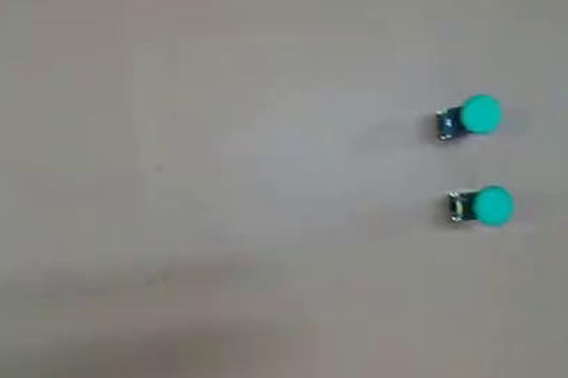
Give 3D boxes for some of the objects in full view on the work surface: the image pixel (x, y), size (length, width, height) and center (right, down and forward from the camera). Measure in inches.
teal push button: [494, 206], [1.7, 1.3, 2.9], [7.8, 0.7, 22.4] in

